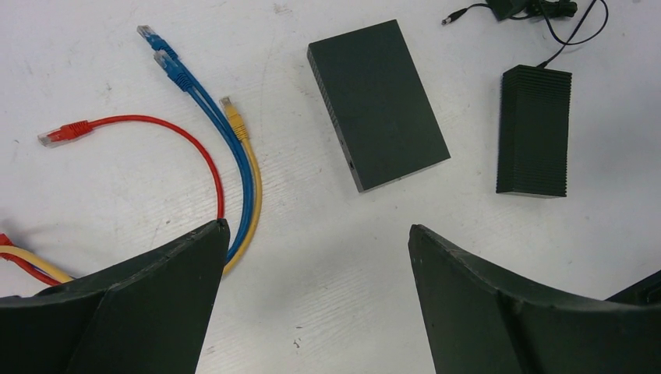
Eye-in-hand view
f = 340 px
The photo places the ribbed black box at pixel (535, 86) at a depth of 36.3 centimetres.
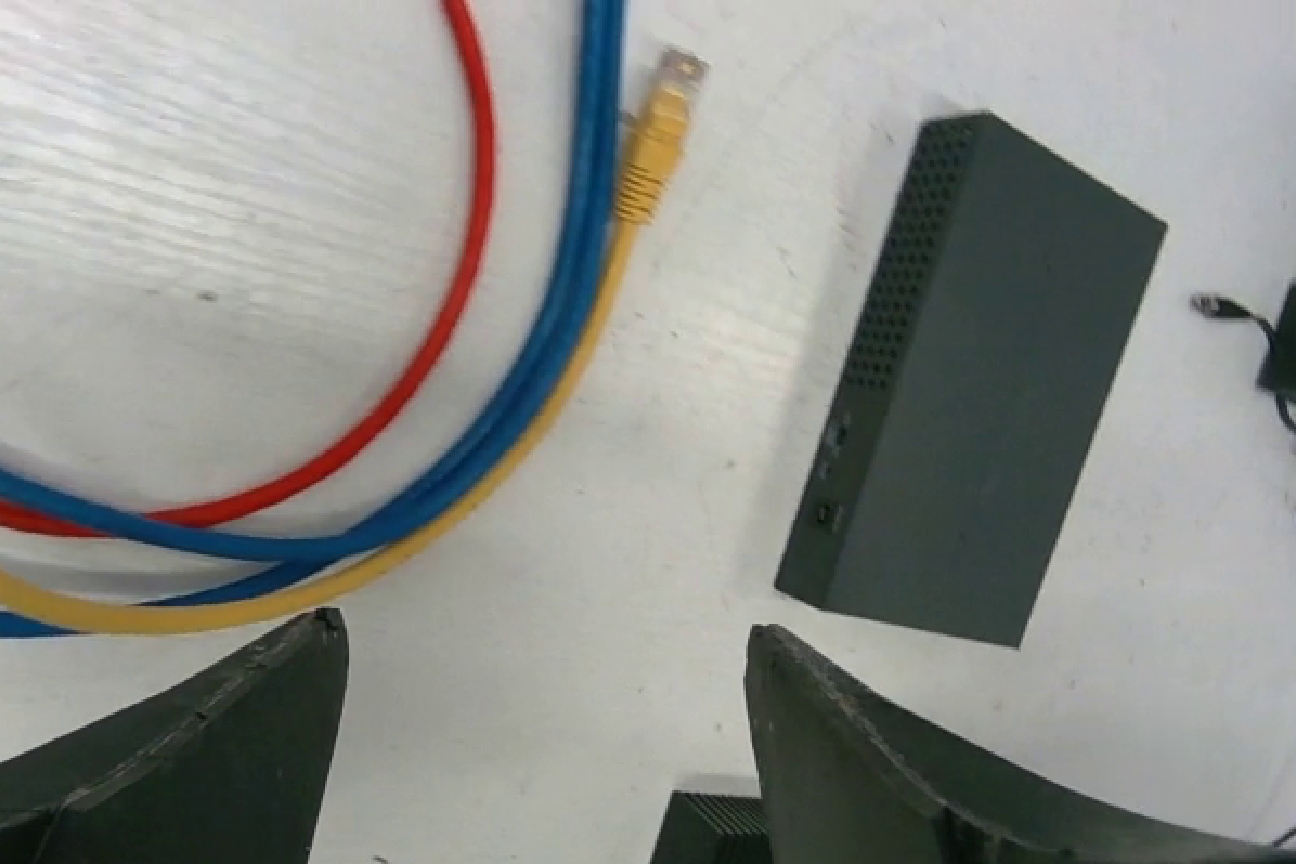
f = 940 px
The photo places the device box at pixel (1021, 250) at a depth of 29.6 centimetres.
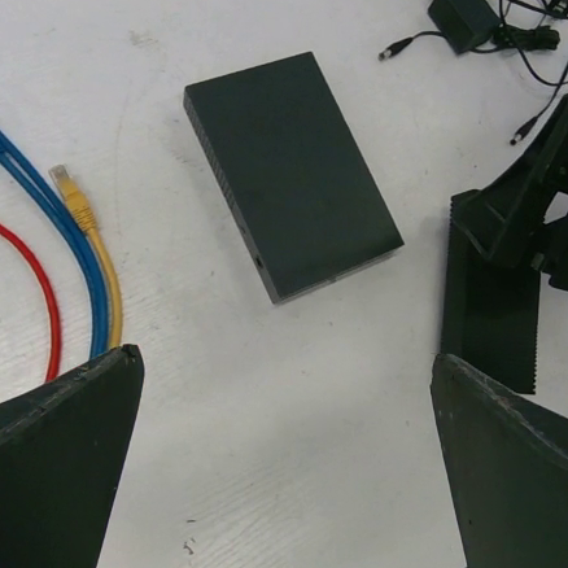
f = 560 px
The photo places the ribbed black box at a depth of 38.6 centimetres.
